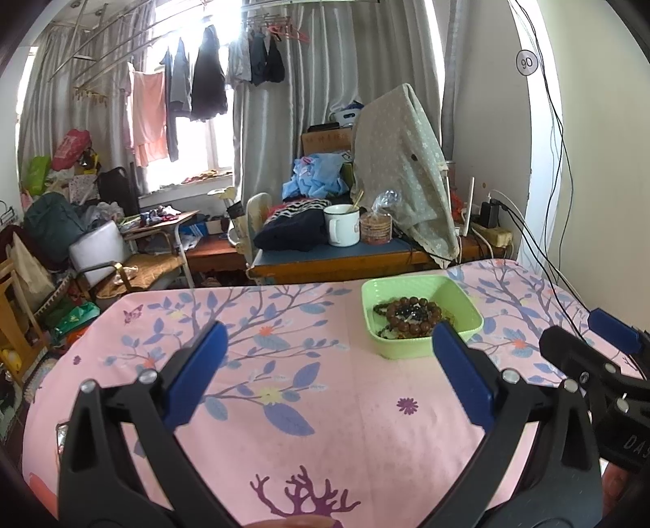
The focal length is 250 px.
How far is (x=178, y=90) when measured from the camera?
3.335ft

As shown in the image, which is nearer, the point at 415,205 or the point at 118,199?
the point at 415,205

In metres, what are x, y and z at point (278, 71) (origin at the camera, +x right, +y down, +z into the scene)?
(-0.300, -1.105, 1.172)

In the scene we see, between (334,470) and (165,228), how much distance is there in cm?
170.7

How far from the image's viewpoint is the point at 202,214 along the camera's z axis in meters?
1.90

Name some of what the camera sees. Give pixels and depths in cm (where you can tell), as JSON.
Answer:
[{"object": "brown wooden bead bracelet", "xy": [412, 303]}, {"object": "pink floral tablecloth", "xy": [317, 390], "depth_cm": 29.0}, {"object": "white enamel mug", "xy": [341, 226], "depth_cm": 57.9}, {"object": "light green square tray", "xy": [471, 313], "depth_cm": 33.4}, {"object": "desk", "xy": [345, 260], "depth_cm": 56.7}]

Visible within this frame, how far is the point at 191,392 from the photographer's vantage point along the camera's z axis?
71 mm

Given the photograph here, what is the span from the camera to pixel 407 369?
0.31 m

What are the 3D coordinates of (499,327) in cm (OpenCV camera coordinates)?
(29.3, 12.2, 34.6)

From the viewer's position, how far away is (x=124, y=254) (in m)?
1.36

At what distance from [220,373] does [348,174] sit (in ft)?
3.08

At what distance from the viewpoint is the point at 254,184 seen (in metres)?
1.61

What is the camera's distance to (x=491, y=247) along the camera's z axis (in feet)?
1.83

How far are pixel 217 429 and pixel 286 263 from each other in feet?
1.28

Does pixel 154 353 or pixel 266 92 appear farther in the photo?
pixel 266 92

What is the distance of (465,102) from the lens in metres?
0.64

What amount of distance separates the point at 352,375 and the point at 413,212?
0.40 meters

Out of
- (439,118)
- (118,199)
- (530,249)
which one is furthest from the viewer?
(118,199)
